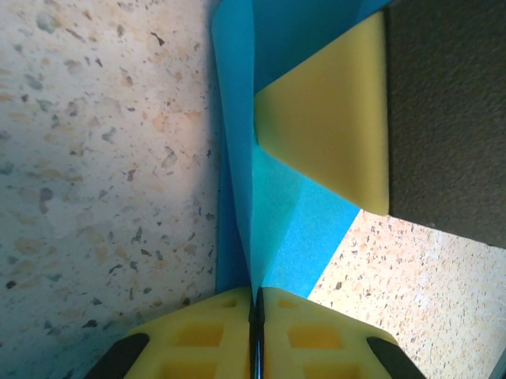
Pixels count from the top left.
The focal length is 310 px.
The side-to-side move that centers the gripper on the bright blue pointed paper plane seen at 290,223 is 1 cm right.
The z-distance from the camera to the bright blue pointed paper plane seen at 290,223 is 10 cm.
